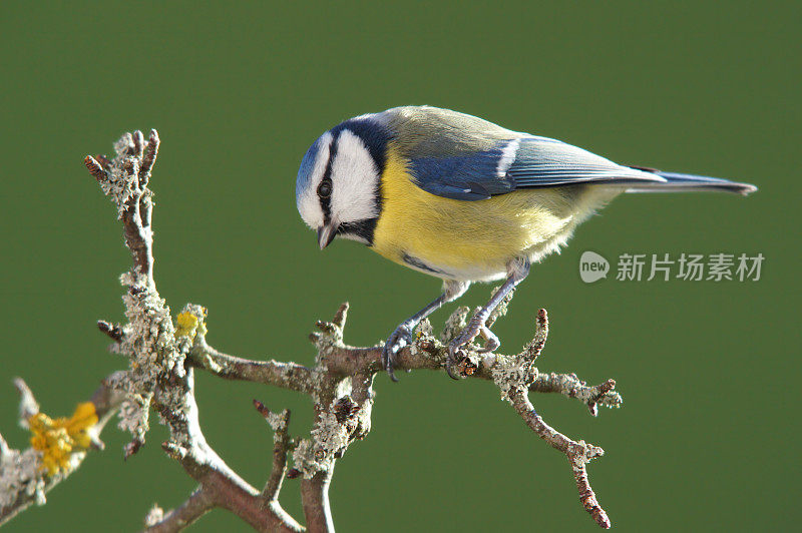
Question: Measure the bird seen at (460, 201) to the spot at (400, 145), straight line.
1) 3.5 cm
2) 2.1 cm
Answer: 2)

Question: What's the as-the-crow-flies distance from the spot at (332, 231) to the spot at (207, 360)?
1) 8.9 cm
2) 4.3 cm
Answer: 2)

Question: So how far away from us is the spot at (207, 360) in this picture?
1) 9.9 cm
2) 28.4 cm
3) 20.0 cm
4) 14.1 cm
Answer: 3)

